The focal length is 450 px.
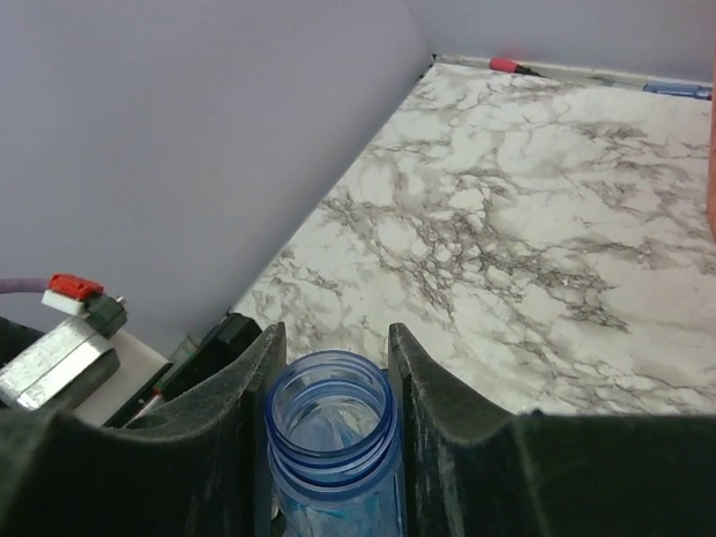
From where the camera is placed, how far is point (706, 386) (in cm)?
43.1

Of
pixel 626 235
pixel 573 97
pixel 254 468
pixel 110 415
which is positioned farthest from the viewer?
pixel 573 97

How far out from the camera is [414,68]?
3.039ft

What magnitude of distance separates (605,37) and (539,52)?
11.9cm

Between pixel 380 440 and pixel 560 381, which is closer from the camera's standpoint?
pixel 380 440

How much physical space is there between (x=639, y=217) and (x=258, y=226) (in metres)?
0.607

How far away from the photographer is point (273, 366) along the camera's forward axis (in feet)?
0.369

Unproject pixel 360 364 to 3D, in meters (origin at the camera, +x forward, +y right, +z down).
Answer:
(0.133, 0.001, 0.028)

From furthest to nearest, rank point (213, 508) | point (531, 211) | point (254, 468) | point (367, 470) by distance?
point (531, 211)
point (367, 470)
point (254, 468)
point (213, 508)

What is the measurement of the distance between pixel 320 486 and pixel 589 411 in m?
0.445

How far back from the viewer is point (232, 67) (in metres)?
0.699

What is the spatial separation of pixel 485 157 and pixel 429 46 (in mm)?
349

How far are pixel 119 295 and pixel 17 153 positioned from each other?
254mm

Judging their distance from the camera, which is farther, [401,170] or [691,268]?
[401,170]

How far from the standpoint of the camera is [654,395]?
44.8 centimetres

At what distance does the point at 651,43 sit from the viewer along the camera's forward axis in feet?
1.980

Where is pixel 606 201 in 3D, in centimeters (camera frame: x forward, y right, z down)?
(57.4, 31.8, -8.6)

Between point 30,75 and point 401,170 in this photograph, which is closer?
point 30,75

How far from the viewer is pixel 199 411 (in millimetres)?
80

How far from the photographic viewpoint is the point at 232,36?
68.1 cm

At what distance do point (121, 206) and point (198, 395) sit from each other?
681 mm

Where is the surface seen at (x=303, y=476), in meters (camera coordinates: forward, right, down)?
(0.116, -0.014, 0.054)

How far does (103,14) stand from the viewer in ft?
1.875
